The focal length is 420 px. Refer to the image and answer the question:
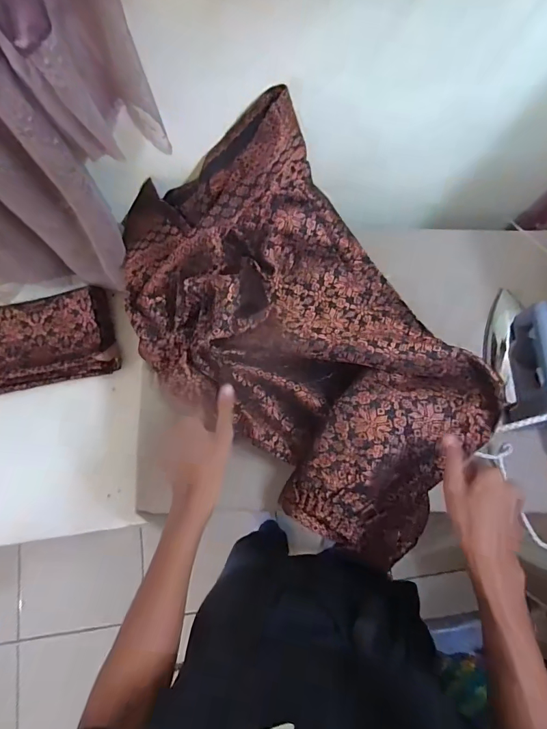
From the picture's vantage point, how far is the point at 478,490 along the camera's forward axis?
0.453 m

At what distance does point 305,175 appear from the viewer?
2.113 ft

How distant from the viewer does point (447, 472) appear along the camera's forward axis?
0.479 m

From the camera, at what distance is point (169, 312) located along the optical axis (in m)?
0.653

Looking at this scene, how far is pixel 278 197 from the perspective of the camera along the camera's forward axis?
648 mm

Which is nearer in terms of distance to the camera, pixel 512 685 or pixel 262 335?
pixel 512 685

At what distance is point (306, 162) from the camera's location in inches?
24.73

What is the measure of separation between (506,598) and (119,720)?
1.232ft

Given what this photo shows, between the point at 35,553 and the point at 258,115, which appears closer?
the point at 258,115

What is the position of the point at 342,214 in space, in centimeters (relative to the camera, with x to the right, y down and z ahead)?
(11.9, -25.8, 71.5)

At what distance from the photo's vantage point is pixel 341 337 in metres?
0.591

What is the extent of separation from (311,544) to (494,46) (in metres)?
1.391

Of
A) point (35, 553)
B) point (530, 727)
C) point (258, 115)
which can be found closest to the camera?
point (530, 727)

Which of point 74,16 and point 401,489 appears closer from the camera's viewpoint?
point 74,16

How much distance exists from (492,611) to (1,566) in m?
2.206

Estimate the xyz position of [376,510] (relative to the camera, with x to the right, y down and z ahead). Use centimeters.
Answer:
(14.1, 20.0, 56.4)

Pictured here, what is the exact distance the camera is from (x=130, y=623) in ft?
1.401

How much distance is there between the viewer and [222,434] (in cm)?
52.7

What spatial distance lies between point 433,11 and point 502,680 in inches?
26.33

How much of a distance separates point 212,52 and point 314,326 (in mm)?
351

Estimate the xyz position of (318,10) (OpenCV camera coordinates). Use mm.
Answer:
(47, -361, 427)

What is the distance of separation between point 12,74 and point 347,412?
51.3 cm

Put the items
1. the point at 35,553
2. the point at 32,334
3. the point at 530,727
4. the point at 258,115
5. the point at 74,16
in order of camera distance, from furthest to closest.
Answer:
the point at 35,553, the point at 32,334, the point at 258,115, the point at 74,16, the point at 530,727
